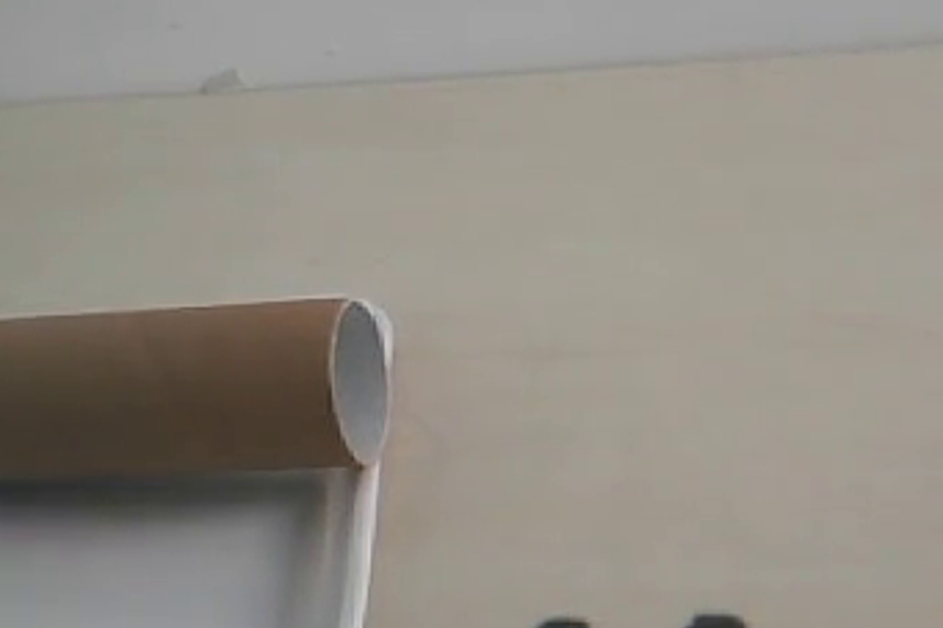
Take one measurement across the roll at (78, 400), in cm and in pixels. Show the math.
Physical size ≈ 4.5 cm
Edges: (74, 316), (82, 477)
Size in the image = sqrt((82 - 74)^2 + (477 - 316)^2) = 161 px
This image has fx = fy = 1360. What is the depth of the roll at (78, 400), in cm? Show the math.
Distance = focal length * physical size / size in the image = 1360 * 4.5 / 161 = 38.0 cm
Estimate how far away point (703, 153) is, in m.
0.562
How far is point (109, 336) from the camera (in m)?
0.380
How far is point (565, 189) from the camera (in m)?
0.547
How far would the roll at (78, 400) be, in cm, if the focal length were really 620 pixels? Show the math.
Distance = focal length * physical size / size in the image = 620 * 4.5 / 161 = 17.3 cm
